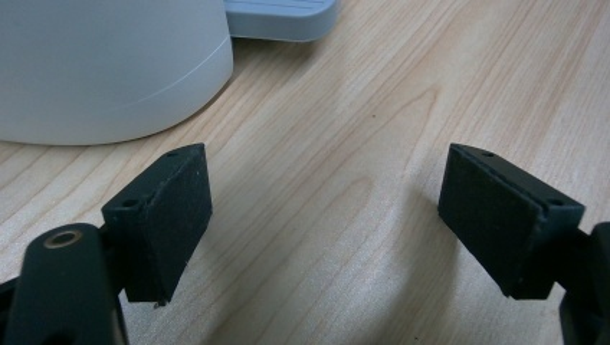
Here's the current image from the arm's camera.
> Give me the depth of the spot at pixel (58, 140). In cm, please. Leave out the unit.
10.3
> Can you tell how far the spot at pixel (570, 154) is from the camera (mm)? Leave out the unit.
112
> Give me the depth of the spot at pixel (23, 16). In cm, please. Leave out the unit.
6.9
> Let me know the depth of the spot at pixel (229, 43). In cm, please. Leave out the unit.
10.4
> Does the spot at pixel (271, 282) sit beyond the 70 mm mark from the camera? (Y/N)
Y.
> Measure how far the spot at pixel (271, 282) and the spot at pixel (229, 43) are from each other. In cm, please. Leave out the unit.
7.8
